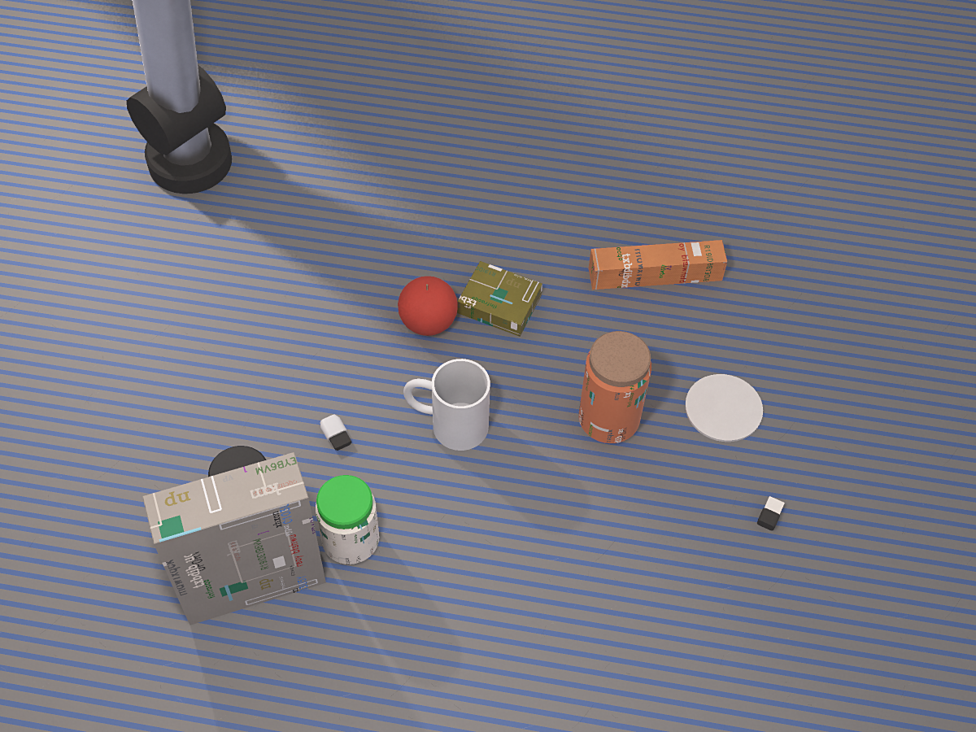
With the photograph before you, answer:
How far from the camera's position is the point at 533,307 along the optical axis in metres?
1.752

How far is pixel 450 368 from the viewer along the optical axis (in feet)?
5.261

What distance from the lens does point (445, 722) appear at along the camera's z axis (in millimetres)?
1459

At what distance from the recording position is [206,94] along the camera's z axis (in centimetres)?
176.7

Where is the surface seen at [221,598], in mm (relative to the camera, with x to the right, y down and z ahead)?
(-295, 257, 1485)

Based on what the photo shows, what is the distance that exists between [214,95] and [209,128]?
108 mm

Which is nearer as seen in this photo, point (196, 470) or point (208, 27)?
point (196, 470)

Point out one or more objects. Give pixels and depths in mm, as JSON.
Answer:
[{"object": "box", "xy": [499, 298], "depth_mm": 1733}, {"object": "jar", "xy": [615, 386], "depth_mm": 1544}]

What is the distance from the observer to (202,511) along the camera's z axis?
135.4 centimetres

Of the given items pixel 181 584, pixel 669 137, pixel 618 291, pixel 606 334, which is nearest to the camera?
pixel 181 584

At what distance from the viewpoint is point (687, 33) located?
6.703 ft

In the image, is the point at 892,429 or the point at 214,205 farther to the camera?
the point at 214,205

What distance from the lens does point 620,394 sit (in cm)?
155.0

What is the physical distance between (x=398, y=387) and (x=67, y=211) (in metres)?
0.539

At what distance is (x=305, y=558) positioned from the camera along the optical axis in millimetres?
1475

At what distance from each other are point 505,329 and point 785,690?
567 millimetres

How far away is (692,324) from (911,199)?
0.388 m

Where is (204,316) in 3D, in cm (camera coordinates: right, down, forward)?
(-36.8, -6.4, 174.4)
